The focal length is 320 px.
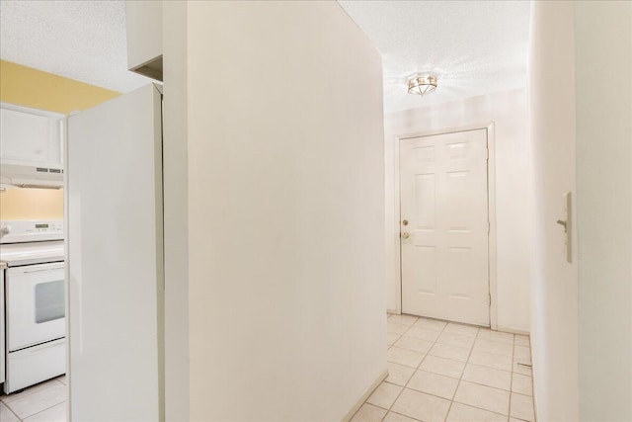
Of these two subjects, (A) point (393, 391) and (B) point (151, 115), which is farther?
(A) point (393, 391)

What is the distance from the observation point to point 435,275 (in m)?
3.71

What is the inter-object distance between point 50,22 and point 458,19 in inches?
108

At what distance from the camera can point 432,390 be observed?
2240 mm

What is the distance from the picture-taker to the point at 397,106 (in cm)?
376

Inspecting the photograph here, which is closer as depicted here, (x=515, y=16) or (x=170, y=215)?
(x=170, y=215)

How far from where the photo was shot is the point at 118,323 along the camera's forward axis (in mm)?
1201

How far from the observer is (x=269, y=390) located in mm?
1302

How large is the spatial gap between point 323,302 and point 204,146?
1022 millimetres

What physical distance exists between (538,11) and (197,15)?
1264 mm

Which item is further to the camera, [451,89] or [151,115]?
[451,89]

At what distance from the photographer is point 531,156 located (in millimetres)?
2504

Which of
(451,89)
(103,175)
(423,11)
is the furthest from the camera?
(451,89)

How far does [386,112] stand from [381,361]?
285 cm

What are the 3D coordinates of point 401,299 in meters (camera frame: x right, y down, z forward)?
(1.06, 1.10, 3.92)

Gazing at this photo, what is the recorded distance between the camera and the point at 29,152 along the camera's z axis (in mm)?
2863

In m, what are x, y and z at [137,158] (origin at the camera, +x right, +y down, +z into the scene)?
(-0.62, -0.18, 1.11)

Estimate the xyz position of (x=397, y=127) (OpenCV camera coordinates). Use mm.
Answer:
(1013, -1031, 3934)

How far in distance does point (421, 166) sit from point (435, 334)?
1.88 m

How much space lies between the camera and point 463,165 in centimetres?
356

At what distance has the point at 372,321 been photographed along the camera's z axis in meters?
2.21

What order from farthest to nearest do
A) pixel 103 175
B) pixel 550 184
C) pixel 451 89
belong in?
pixel 451 89
pixel 103 175
pixel 550 184

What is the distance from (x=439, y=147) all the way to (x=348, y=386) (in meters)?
2.82
